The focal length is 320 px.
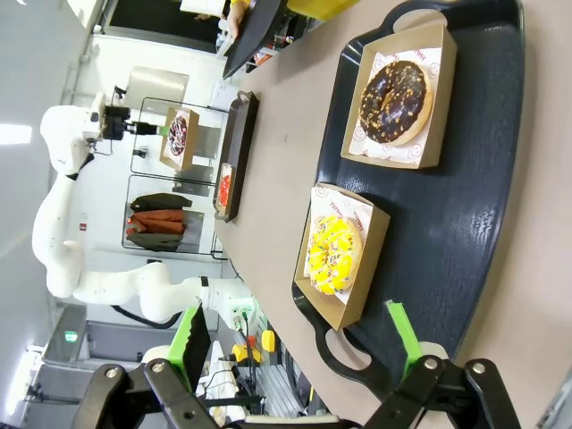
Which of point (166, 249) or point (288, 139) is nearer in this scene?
point (288, 139)

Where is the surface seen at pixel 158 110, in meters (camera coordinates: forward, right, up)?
(3.835, -1.668, 1.450)

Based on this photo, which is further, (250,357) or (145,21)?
(145,21)

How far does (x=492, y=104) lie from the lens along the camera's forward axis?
22.2cm

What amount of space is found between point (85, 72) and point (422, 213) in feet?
15.011

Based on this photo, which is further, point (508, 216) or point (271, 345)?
point (271, 345)

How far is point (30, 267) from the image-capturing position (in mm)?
2881

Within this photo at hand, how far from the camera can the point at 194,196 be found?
167.93 inches

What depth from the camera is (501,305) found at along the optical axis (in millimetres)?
205

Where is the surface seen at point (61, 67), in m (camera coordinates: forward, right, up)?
(2.752, -2.563, 1.754)

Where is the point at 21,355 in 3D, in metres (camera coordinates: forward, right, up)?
(2.487, -2.935, -1.472)

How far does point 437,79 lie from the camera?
0.829 feet

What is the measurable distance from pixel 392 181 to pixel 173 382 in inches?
12.12

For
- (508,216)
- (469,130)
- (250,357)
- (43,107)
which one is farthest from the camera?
(43,107)

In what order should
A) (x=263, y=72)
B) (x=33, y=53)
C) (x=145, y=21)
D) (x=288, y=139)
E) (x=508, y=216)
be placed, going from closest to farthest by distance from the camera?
(x=508, y=216)
(x=288, y=139)
(x=263, y=72)
(x=33, y=53)
(x=145, y=21)

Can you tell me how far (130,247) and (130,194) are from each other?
2.357ft

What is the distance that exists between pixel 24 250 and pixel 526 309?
12.931 feet

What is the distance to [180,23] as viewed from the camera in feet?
12.106

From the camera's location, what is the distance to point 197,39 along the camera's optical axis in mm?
3828

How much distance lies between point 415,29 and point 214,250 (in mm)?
4409

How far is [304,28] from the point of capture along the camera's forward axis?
2.811 meters

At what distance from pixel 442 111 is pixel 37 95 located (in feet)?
11.785

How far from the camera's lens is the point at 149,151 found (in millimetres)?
3930
